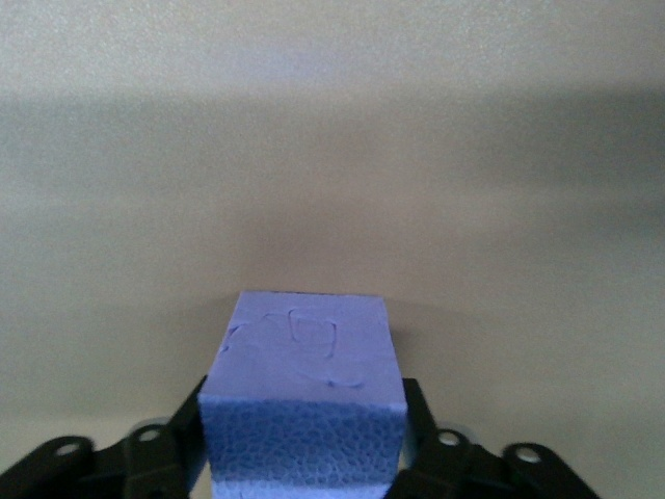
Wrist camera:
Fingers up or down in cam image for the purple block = up
